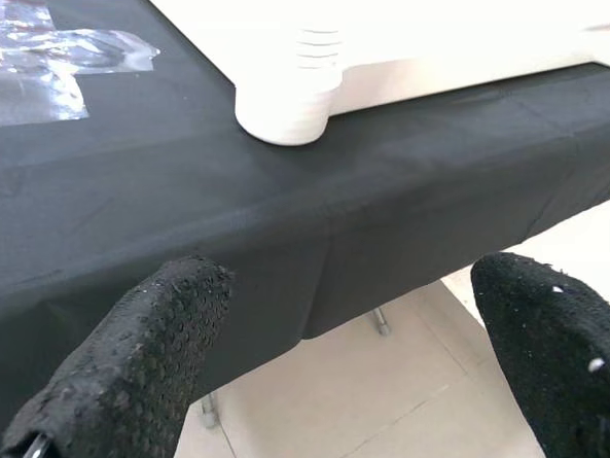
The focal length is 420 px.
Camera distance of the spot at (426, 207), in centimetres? roughly 25.3 cm
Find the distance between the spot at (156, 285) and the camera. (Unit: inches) roughly 3.0 in
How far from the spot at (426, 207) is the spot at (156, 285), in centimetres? roughly 20.5 cm
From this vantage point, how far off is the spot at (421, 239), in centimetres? roughly 27.2 cm
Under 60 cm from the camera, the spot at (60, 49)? yes
